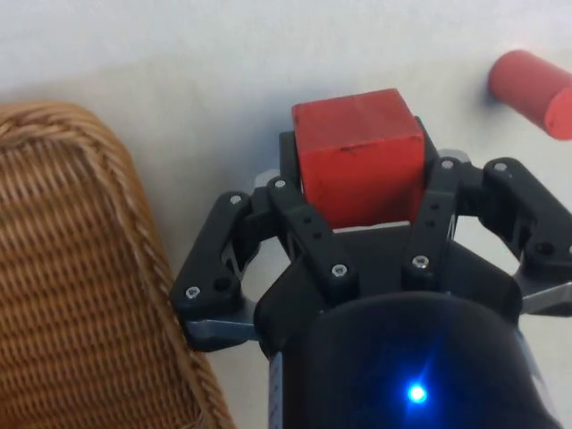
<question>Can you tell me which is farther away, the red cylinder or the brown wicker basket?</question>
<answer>The brown wicker basket.</answer>
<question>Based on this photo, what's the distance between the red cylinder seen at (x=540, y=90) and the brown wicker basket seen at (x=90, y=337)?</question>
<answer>Approximately 29.2 centimetres.</answer>
